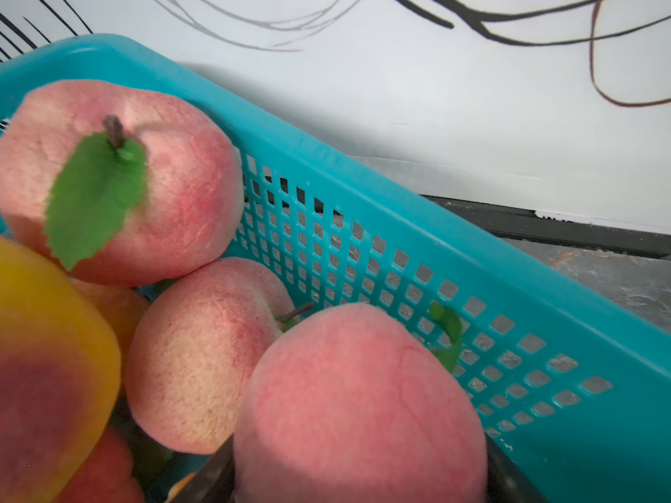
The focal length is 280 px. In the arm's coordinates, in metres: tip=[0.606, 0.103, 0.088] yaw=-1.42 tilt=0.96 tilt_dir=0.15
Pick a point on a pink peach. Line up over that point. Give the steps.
Pink peach: at (356, 392)
Spot straight below the gripper: (359, 410)
Offset right in the picture ≈ -0.001 m
Offset up in the picture ≈ 0.003 m
Picture right, in the arm's axes = (cos(yaw), sin(yaw)) = (cos(-1.42), sin(-1.42)) = (0.150, -0.989)
Picture up, in the arm's axes = (-sin(yaw), cos(yaw)) = (0.989, 0.150)
Move = offset right * picture right + offset up * picture up = -0.001 * (0.150, -0.989) + 0.003 * (0.989, 0.150) = (0.003, 0.001) m
Goal = tip + move = (0.606, 0.103) + (0.003, 0.001) = (0.609, 0.104) m
Distance to move = sqrt(0.003^2 + 0.001^2) = 0.003 m
Lined up before moving (within 0.02 m)? 0.003 < 0.02, so yes
